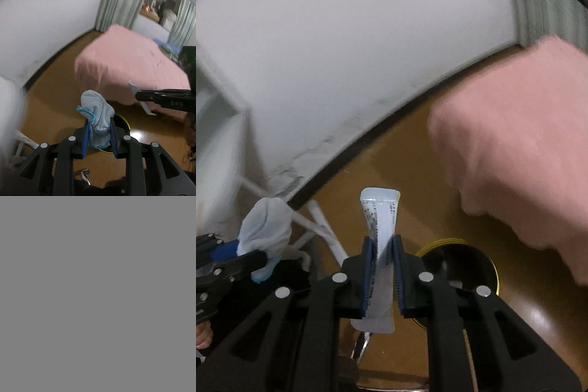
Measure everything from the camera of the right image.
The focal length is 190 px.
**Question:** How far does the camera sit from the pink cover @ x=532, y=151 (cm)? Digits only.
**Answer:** 30.3

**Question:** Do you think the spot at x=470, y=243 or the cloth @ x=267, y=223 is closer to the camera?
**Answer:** cloth @ x=267, y=223

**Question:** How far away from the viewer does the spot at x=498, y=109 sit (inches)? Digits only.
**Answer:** 15.0

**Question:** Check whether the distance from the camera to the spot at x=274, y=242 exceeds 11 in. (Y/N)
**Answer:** N

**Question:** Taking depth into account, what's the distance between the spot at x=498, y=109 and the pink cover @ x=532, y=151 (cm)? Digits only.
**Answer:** 15.1

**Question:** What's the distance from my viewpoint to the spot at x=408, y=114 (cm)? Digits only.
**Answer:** 111.3

